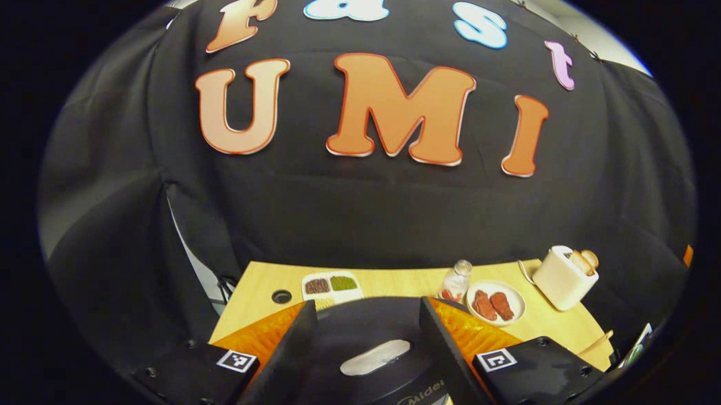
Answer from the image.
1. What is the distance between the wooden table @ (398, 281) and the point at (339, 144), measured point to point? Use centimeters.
approx. 45.9cm
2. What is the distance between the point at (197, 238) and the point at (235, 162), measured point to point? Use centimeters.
approx. 46.1cm
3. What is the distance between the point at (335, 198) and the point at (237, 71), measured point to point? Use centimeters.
approx. 48.5cm
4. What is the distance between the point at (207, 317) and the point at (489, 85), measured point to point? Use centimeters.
approx. 155.1cm
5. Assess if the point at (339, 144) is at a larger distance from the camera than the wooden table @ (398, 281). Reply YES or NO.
NO
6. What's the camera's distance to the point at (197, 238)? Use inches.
approx. 28.2in
